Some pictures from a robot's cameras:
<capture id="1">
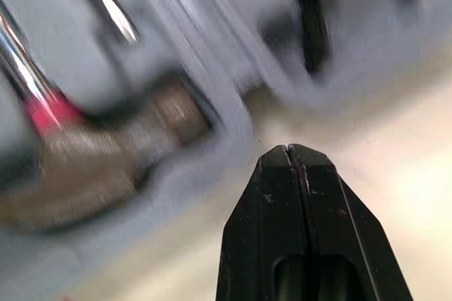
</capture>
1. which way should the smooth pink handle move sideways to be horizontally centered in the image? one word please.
Right.
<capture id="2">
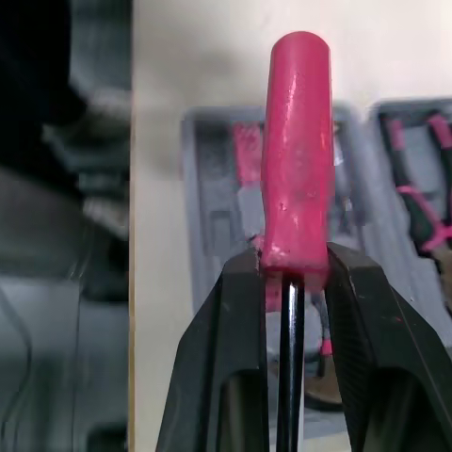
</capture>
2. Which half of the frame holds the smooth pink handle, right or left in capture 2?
Right.
